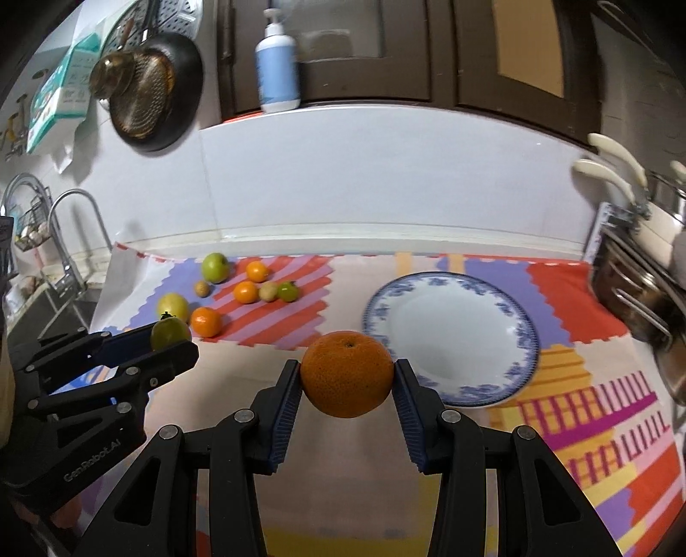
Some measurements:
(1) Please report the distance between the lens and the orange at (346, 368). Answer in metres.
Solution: 0.099
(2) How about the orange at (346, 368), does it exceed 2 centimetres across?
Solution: Yes.
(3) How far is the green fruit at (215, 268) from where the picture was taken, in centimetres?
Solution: 36.9
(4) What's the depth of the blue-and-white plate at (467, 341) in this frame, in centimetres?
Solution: 27.5
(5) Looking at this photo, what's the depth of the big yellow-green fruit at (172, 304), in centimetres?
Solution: 28.9
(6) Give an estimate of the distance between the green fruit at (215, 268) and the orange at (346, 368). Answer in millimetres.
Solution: 344
